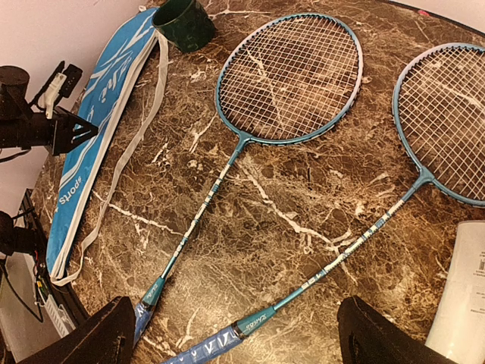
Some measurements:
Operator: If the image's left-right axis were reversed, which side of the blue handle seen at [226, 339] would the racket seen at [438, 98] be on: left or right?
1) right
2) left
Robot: 2
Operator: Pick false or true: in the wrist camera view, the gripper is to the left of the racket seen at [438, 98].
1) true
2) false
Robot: 1
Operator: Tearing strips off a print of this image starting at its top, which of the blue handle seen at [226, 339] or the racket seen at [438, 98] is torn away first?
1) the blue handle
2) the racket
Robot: 2
